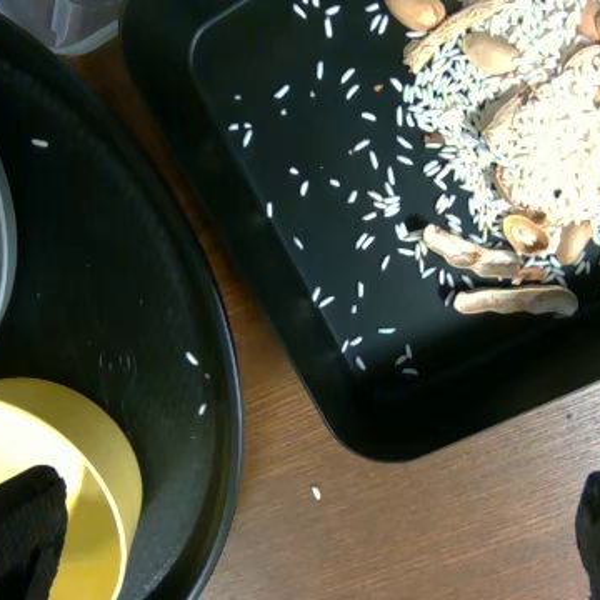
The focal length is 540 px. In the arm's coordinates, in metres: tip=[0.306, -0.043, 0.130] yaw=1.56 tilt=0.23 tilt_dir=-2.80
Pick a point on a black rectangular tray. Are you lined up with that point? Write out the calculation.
Black rectangular tray: at (214, 52)
Where the gripper would land: (345, 314)
Error right in the image ≈ -0.052 m
Error up in the image ≈ 0.102 m
Image right, in the arm's axes = (cos(yaw), sin(yaw)) = (cos(1.56), sin(1.56)) = (0.011, 1.000)
Image up, in the arm's axes = (-sin(yaw), cos(yaw)) = (-1.000, 0.011)
Move = error right × image right + error up × image up = -0.052 × (0.011, 1.000) + 0.102 × (-1.000, 0.011) = (-0.103, -0.051) m
Goal = tip + move = (0.306, -0.043) + (-0.103, -0.051) = (0.203, -0.094) m
Distance to move = √((-0.103)² + (-0.051)²) = 0.115 m
Lined up (within 0.02 m)? 0.115 ≥ 0.02, so no
